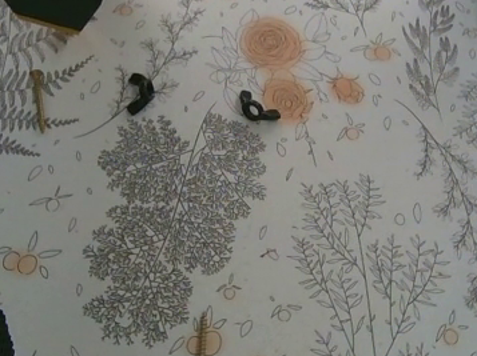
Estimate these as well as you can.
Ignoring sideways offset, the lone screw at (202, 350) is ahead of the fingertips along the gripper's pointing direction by 11cm.
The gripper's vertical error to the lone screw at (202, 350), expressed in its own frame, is 12cm down.
